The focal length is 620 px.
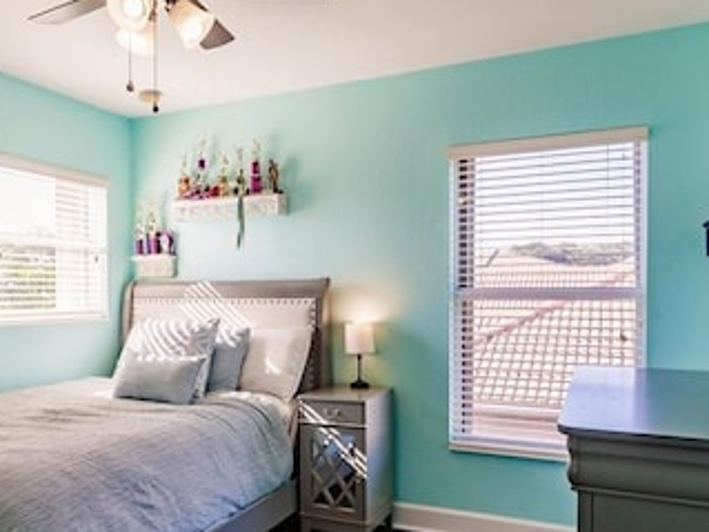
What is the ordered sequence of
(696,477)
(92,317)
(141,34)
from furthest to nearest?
(92,317)
(141,34)
(696,477)

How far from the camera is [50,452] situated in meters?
1.98

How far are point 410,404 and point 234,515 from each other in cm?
129

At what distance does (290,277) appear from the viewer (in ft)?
12.8

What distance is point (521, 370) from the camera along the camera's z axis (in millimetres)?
3471

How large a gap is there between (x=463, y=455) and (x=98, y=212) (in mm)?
2826

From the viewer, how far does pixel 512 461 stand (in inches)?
134

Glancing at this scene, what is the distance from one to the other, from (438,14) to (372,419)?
6.58 ft

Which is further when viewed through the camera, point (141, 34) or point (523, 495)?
point (523, 495)

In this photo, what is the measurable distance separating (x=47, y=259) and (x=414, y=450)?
8.31ft

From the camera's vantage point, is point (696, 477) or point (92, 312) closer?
point (696, 477)

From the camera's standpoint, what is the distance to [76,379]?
3836 mm

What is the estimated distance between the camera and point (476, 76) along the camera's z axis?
3580 millimetres

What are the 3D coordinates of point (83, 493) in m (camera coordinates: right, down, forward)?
(-0.88, 0.73, 1.88)

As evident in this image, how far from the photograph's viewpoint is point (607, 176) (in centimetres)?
337

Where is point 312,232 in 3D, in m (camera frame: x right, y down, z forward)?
(-0.28, -0.20, 3.88)

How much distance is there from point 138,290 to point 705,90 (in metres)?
3.46

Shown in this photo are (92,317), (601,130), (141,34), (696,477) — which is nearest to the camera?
(696,477)

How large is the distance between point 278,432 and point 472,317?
4.15 ft

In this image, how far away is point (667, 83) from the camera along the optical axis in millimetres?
3260

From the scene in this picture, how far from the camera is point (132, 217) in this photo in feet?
14.4

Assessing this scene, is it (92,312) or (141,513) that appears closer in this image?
(141,513)

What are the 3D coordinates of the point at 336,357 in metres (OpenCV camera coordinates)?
(-0.13, 0.57, 3.80)
